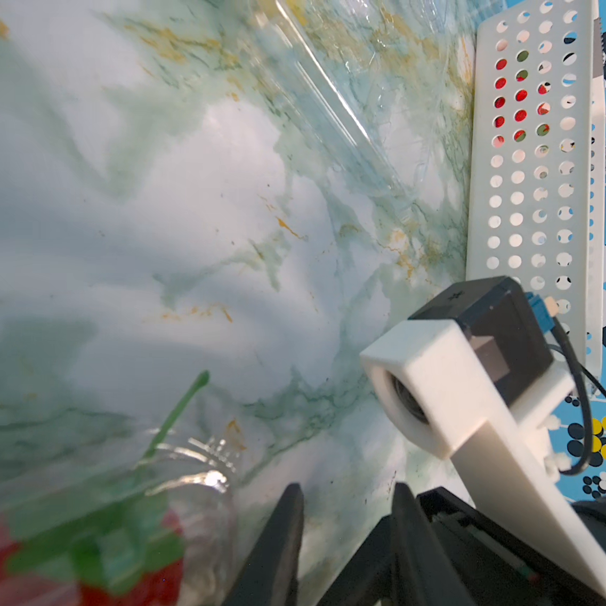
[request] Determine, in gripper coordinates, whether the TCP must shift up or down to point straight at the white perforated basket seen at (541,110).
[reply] Up.
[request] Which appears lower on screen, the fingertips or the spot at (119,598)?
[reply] The spot at (119,598).
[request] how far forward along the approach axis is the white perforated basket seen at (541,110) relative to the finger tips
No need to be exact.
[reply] ~0.23 m.
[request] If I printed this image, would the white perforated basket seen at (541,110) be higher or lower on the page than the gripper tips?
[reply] Higher.
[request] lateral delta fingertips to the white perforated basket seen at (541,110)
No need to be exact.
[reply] Right 0.15 m.
